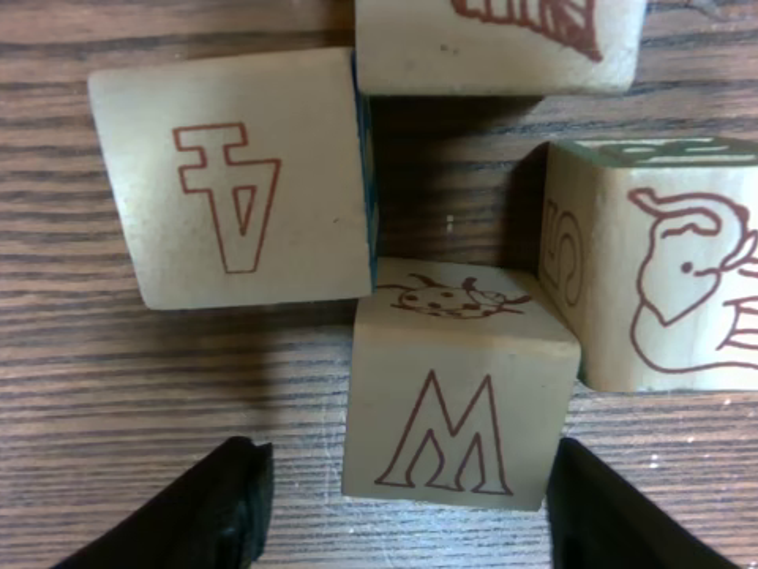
From this vantage point, how far off is the block at 465,353?
6.9 centimetres

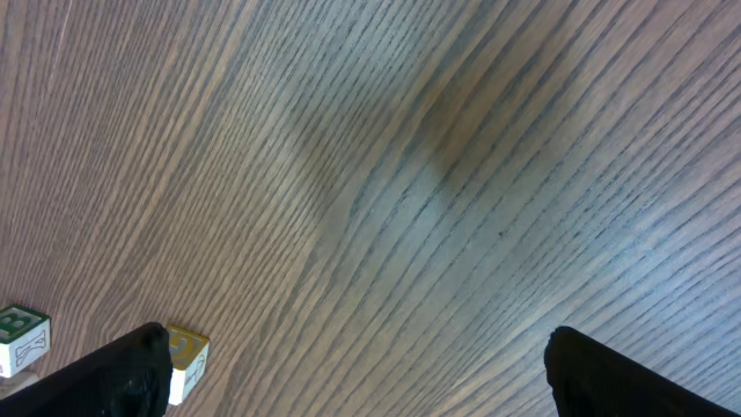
From this vantage point, how far off is the block at 24,323?
25.9 centimetres

